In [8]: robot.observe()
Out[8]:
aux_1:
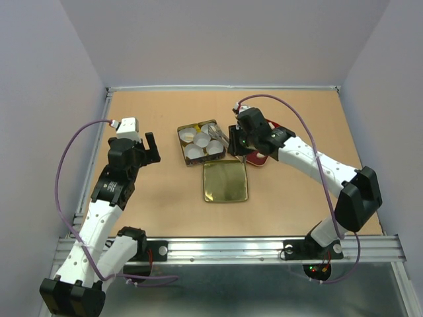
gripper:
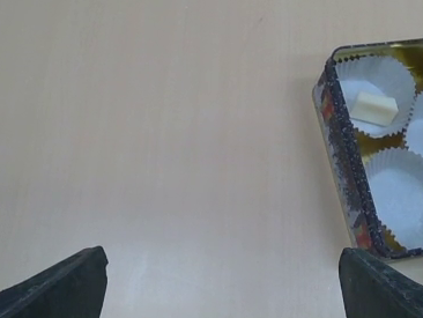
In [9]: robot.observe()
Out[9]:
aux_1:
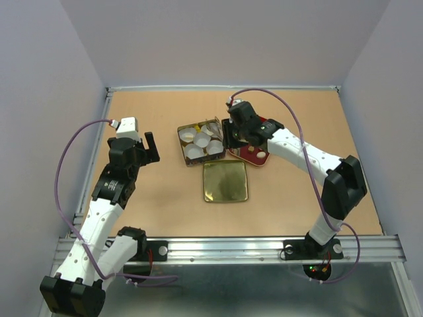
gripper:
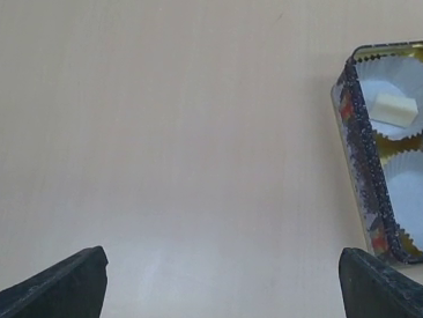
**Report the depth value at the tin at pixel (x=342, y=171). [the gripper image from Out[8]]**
353 mm or so.

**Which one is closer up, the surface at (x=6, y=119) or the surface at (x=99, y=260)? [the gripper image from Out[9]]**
That would be the surface at (x=99, y=260).

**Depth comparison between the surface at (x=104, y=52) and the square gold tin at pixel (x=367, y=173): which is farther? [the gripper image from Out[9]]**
The surface at (x=104, y=52) is farther.

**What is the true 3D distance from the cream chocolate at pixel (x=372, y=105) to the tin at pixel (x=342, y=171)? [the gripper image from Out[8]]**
~66 mm

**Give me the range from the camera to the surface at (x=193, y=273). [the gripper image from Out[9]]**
Somewhere near 337 mm.

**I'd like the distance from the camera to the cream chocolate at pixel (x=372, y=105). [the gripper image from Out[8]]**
I'd say 375 mm.

